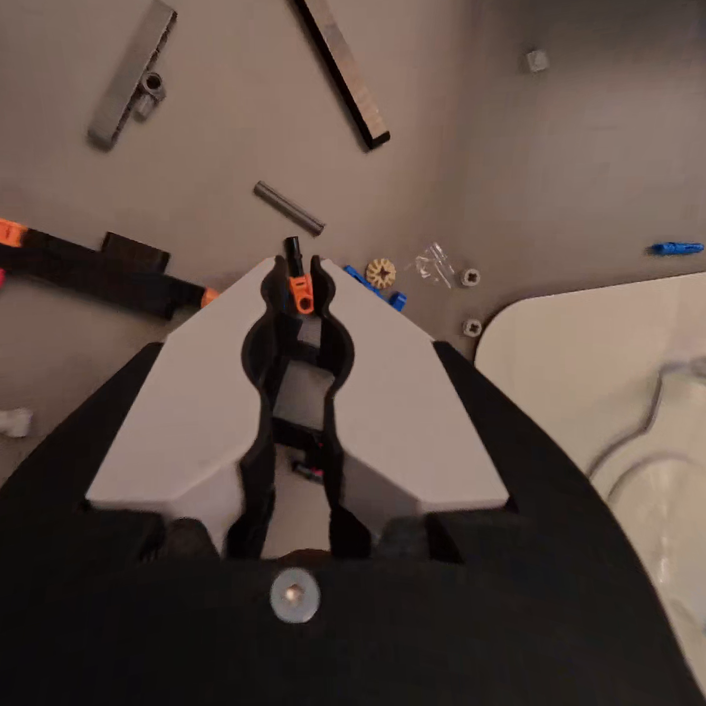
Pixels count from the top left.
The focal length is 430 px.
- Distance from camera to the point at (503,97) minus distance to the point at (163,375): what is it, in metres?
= 0.099
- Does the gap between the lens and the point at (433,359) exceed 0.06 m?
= yes
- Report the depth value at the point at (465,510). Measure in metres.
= 0.069
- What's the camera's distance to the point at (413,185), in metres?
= 0.176
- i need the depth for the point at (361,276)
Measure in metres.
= 0.173
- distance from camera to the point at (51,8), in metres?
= 0.122
